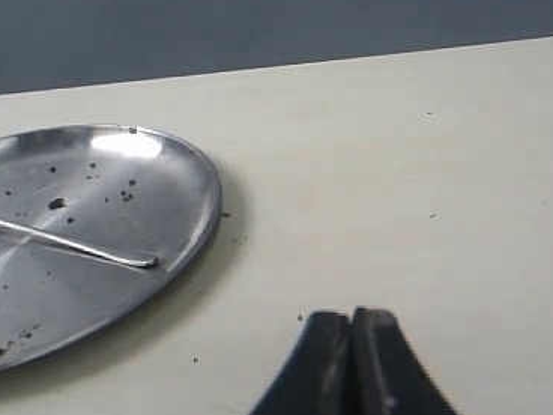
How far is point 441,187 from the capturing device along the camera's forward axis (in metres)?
0.479

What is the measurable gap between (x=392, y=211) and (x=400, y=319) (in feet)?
0.321

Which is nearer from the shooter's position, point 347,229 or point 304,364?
point 304,364

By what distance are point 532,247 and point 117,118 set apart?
36.3 centimetres

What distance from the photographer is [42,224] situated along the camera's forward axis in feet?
1.652

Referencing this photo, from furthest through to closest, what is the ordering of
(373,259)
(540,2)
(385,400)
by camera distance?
(540,2) > (373,259) > (385,400)

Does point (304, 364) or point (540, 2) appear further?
point (540, 2)

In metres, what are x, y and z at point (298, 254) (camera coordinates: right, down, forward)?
(0.013, 0.028, 0.444)

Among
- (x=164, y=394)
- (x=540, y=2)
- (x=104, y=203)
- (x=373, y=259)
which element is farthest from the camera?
(x=540, y=2)

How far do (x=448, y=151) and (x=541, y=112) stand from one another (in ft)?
0.290

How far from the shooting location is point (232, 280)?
0.432 meters

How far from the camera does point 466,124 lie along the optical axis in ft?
1.775

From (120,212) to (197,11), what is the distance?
549mm

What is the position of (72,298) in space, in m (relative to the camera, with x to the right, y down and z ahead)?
(-0.113, 0.050, 0.435)

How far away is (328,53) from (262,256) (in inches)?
24.63

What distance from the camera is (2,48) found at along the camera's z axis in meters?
0.998

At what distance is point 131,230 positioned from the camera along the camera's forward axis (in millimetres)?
483

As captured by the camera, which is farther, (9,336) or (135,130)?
(135,130)

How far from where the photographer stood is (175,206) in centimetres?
49.3

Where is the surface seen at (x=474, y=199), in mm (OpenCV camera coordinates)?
(126, -5, 463)

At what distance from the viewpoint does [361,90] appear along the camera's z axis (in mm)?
610

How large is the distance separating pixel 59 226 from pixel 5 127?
181 millimetres

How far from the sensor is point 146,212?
0.496m
